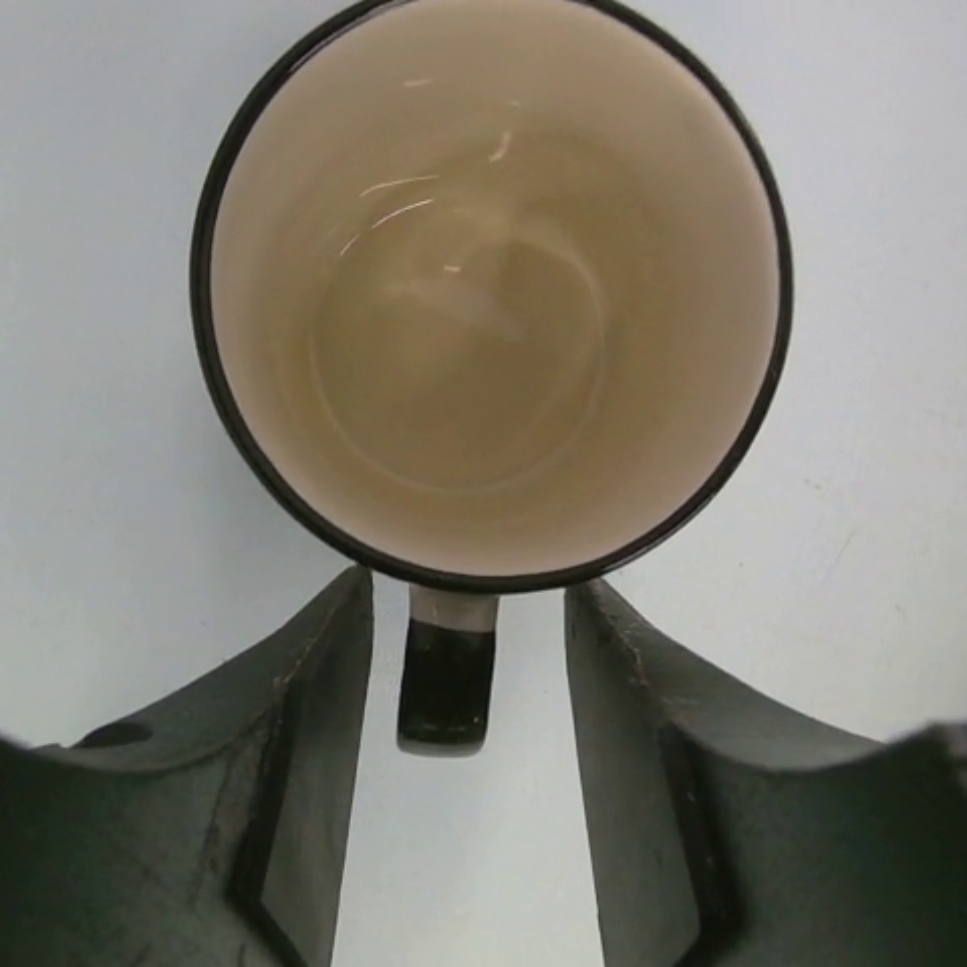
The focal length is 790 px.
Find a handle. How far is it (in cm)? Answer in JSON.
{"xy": [444, 700], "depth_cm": 12.3}
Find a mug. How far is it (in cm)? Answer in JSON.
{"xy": [494, 250], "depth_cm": 15.2}
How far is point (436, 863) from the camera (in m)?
0.204
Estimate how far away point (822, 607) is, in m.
0.211
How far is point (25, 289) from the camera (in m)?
0.186
